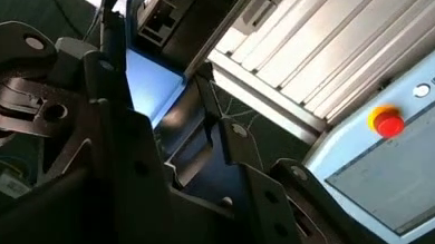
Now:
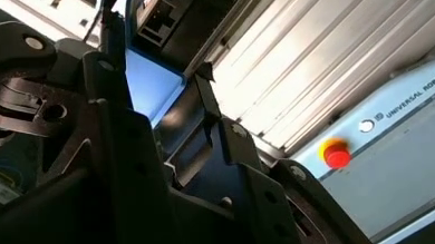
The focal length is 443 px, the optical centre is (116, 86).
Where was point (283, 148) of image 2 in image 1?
[326, 119]
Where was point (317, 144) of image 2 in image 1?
[365, 112]
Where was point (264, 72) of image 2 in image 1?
[310, 34]
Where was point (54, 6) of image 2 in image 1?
out of view
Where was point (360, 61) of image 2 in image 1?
[415, 21]
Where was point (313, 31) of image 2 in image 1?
out of view
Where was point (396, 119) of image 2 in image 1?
out of view
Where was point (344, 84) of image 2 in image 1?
[395, 47]
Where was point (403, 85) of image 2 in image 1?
out of view
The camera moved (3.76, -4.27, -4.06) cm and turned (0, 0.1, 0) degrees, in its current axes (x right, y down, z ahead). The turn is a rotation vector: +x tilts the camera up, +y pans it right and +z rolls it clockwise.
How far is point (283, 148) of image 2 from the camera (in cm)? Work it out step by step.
In image 1: (326, 119)
Lens distortion: small
Without the rotation = (326, 119) rotated by (0, -0.1, 0) degrees = (325, 119)
Shift in x = 325 - 283 = 42 px
Pixels from centre = 325 - 116 = 209 px
Depth = (focal length * move right - pixels from centre * move ahead) / shift = (443 * 3.76 - 209 * (-4.06)) / 42 = (1665.68 - (-848.54)) / 42 = 2514.22 / 42 = 59.9 cm
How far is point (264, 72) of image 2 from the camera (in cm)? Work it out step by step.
In image 1: (310, 34)
Lens distortion: small
Without the rotation = (310, 34) rotated by (0, -0.1, 0) degrees = (309, 34)
Shift in x = 309 - 264 = 45 px
Pixels from centre = 309 - 116 = 193 px
Depth = (focal length * move right - pixels from centre * move ahead) / shift = (443 * 3.76 - 193 * (-4.06)) / 45 = (1665.68 - (-783.58)) / 45 = 2449.26 / 45 = 54.4 cm
